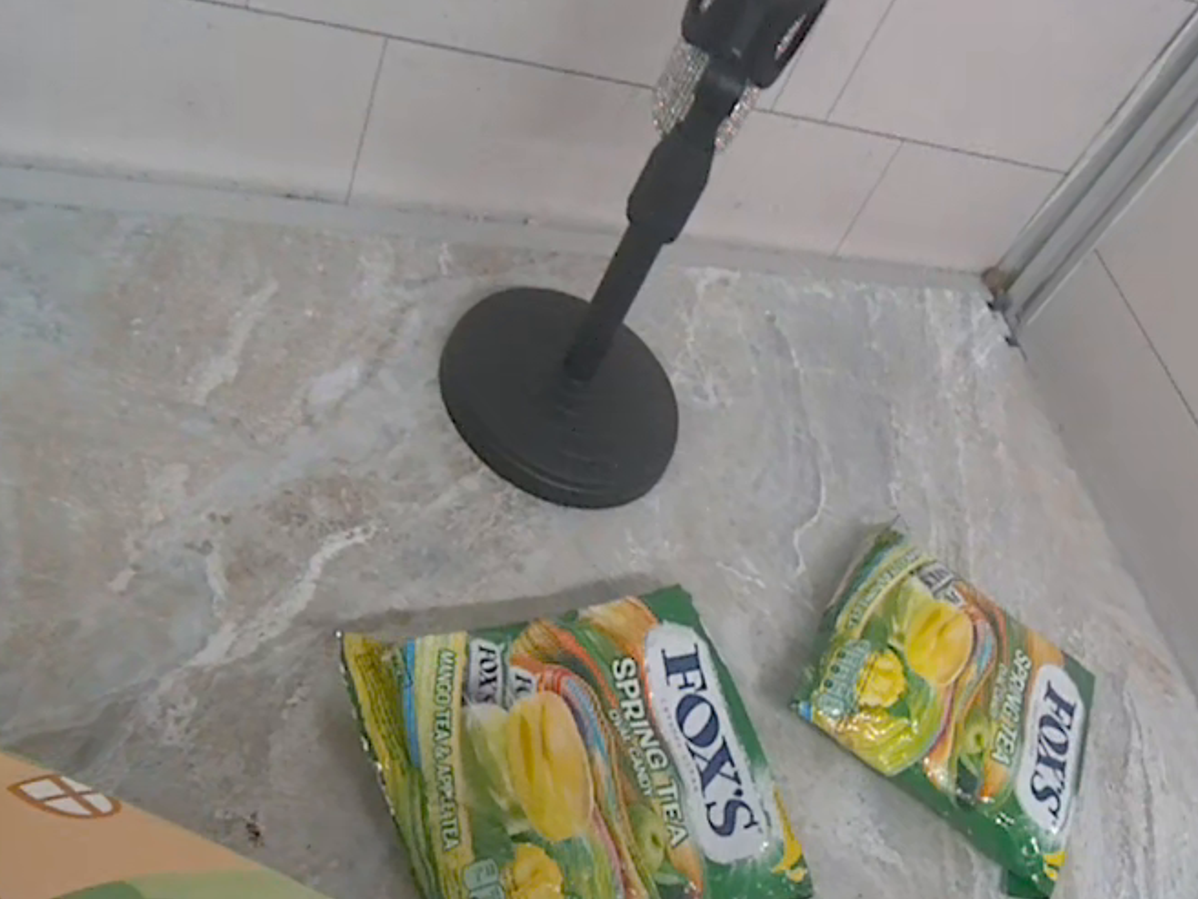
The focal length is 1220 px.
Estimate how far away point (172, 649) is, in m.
0.419
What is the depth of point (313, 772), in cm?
42.1
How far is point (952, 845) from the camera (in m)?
0.540
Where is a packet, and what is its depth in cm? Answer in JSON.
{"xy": [570, 766], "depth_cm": 44.6}
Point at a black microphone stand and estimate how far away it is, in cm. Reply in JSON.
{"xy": [557, 391], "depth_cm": 55.1}
